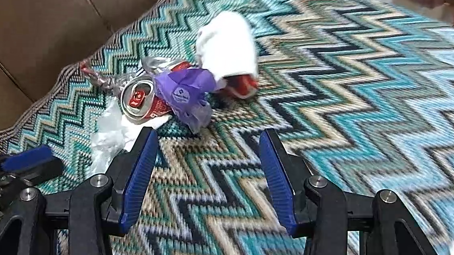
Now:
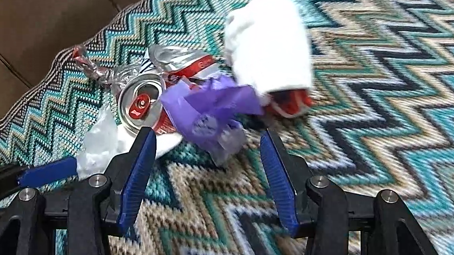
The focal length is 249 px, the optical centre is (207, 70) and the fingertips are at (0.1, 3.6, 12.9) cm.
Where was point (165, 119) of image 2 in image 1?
[156, 105]
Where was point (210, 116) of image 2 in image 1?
[184, 90]
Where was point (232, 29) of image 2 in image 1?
[200, 39]
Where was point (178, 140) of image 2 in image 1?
[166, 120]
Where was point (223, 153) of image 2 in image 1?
[198, 124]
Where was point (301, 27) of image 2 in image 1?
[247, 34]
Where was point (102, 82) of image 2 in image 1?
[105, 88]
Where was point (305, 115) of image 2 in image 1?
[255, 96]
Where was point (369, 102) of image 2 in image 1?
[303, 84]
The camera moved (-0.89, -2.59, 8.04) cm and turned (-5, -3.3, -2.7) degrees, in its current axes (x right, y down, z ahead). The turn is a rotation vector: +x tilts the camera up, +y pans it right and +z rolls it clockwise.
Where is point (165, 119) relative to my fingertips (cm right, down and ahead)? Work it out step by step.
In image 1: (156, 105)
Lens distortion: small
Corrected for the turn = (156, 105) rotated by (5, 3.3, 2.7) degrees = (170, 81)
Parallax in y = 81 − 119 = -38 px
Pixels from centre = 81 − 70 = 11 px
Depth = (focal length × move down − pixels from centre × move ahead) ÷ parallax = (249 × (-2.59) − 11 × 8.04) ÷ (-38) = (-644.91 − 88.44) ÷ (-38) = -733.35 ÷ (-38) = 19.3 cm
Right of the camera ≈ -3.4 cm
Down from the camera ≈ 3.9 cm
Offset = (right, down, depth) − fingertips = (-3.4, 3.9, 19.3) − (0.1, 3.6, 12.9) = (-3.5, 0.3, 6.4) cm
If I closed now, would that point be between the fingertips? no
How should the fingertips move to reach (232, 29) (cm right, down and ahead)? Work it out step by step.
In image 1: (200, 39)
Lens distortion: small
Corrected for the turn = (200, 39) rotated by (5, 3.3, 2.7) degrees = (216, 17)
Parallax in x = 216 − 232 = -16 px
Pixels from centre = 216 − 207 = 9 px
Depth = (focal length × move right − pixels from centre × move ahead) ÷ parallax = (249 × (-0.89) − 9 × 8.04) ÷ (-16) = (-221.61 − 72.36) ÷ (-16) = -293.97 ÷ (-16) = 18.4 cm
Right of the camera = (x − centre x) × depth ÷ focal length = (232 − 207) × 18.4 ÷ 249 = 1.8 cm
Down from the camera = (y − centre y) × depth ÷ focal length = (29 − 70) × 18.4 ÷ 249 = -3.0 cm
Offset = (right, down, depth) − fingertips = (1.8, -3.0, 18.4) − (0.1, 3.6, 12.9) = (1.7, -6.6, 5.5) cm
If I closed now, would that point be between the fingertips? no
